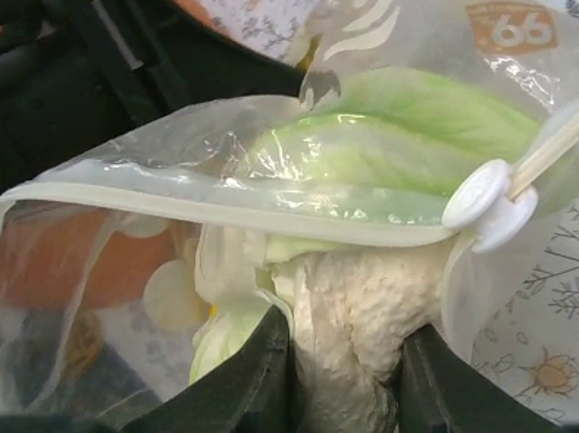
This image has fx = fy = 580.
Give me the difference in range between the spot at pixel (566, 377) and the spot at pixel (328, 336), the first being farther. Answer in a sentence.
In this image, the spot at pixel (566, 377) is behind the spot at pixel (328, 336) by roughly 11.7 cm.
Taking the spot at pixel (182, 419) as the closer one, how much farther is the spot at pixel (387, 276)? Answer in a sentence.
The depth gap between the spot at pixel (182, 419) and the farther spot at pixel (387, 276) is 3.9 cm.
Please report the distance between the lens and the spot at pixel (293, 429). Answer in a sentence.
In this image, the depth of the spot at pixel (293, 429) is roughly 11.2 cm.
